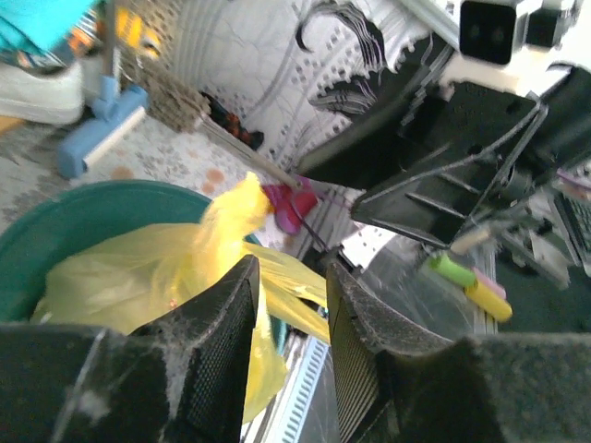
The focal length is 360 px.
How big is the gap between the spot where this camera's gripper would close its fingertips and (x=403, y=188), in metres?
0.062

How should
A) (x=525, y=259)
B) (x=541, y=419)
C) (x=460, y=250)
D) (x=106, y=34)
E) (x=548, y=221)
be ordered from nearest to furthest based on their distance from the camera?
(x=541, y=419) < (x=106, y=34) < (x=548, y=221) < (x=460, y=250) < (x=525, y=259)

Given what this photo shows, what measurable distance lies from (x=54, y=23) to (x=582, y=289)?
5.941ft

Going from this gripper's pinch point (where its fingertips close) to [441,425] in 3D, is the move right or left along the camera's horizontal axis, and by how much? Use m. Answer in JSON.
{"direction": "right", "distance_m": 0.019}

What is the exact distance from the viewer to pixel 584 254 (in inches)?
23.50

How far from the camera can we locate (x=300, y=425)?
1.910 feet

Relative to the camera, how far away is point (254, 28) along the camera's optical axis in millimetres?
746

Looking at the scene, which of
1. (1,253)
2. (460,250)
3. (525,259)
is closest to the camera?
(1,253)

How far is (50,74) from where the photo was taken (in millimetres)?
545

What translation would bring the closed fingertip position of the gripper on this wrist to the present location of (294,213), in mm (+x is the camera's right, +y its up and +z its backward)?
(-1, 45, -665)

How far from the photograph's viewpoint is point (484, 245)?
1.178m

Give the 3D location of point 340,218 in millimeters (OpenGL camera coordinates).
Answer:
(113, 21, -906)

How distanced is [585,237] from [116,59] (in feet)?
2.852

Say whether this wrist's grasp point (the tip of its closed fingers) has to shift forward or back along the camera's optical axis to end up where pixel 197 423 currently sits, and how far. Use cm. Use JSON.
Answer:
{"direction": "back", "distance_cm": 7.9}

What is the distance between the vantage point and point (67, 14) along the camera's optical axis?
452mm

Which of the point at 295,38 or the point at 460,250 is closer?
the point at 295,38

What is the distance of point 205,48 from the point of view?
81.6cm

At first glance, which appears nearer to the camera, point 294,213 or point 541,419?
point 541,419

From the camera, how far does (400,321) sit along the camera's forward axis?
0.085 metres

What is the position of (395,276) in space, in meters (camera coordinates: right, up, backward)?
(0.247, -0.123, -0.883)

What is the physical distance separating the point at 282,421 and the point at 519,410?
61.6 cm

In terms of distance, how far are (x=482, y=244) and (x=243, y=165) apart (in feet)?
2.756

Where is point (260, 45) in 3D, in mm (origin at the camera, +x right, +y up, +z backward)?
(-74, 389, -766)

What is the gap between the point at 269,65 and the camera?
787mm

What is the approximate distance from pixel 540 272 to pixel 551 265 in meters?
0.055

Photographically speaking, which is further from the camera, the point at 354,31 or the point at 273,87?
the point at 273,87

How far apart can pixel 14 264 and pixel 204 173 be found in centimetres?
50.2
